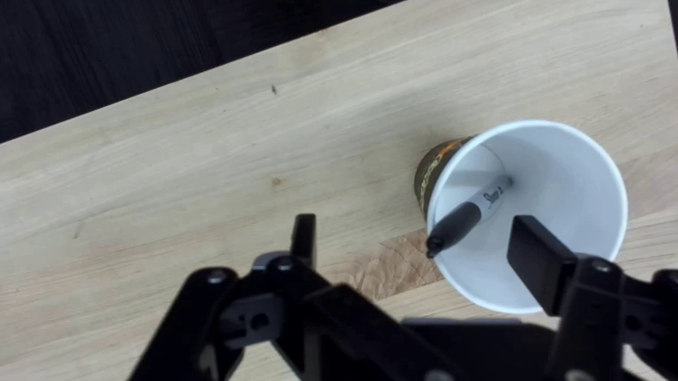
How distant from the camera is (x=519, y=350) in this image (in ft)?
0.29

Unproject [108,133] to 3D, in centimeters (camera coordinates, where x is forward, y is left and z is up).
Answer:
(27.8, 15.9, 3.9)

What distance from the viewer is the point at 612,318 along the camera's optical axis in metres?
0.09

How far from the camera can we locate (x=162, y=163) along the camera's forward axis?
0.923 ft

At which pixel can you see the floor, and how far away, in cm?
(114,54), 111.3 cm

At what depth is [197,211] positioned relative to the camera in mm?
287

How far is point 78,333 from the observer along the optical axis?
0.30 m

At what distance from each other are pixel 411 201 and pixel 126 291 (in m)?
0.22

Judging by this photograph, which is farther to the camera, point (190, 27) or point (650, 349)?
point (190, 27)

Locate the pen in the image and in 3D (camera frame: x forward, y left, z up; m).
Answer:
(464, 218), at (0.182, -0.057, -0.013)

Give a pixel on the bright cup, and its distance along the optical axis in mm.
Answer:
(559,185), 205 mm

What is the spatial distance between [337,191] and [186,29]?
1015mm

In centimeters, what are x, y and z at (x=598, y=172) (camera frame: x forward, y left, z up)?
(17.6, -11.4, 0.8)

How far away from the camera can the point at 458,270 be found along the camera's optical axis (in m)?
0.19

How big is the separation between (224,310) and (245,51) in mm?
1115

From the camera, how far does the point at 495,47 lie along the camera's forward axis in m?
0.27

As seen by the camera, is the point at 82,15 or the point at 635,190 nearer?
the point at 635,190

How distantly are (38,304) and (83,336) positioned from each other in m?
0.04

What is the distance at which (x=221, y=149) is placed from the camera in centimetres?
28.0

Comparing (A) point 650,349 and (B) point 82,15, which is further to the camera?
(B) point 82,15
